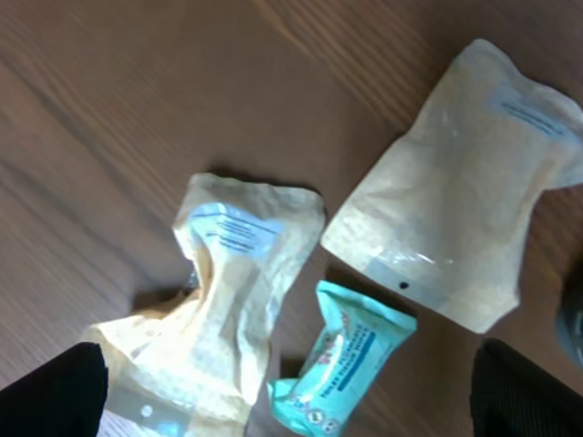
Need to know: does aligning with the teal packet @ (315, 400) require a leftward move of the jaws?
no

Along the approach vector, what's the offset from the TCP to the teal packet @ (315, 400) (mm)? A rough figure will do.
The approach-axis offset between the TCP and the teal packet @ (315, 400) is 157 millimetres.

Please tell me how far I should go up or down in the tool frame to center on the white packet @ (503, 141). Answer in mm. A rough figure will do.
The up/down move of the end effector in its own frame that lines it up with the white packet @ (503, 141) is 22 millimetres down.

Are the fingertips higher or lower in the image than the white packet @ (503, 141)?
In the image, the fingertips appear lower than the white packet @ (503, 141).

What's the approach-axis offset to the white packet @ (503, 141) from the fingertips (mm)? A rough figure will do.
In the pointing direction, the distance still to close between the jaws and the white packet @ (503, 141) is 245 millimetres.

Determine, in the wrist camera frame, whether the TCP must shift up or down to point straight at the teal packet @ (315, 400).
In the wrist camera frame, the gripper points at the teal packet @ (315, 400) by going down.

